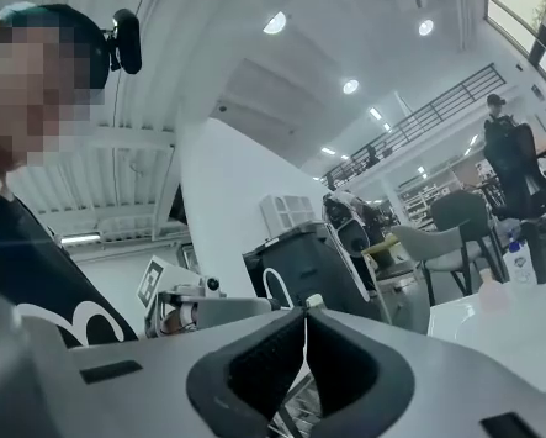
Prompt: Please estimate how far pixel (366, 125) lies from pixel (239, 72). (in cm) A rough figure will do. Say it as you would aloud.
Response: Four hundred eighty-four centimetres.

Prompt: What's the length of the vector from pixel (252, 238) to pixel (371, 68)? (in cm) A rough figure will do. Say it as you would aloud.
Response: Six hundred forty-five centimetres.

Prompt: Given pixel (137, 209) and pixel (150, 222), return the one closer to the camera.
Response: Pixel (137, 209).

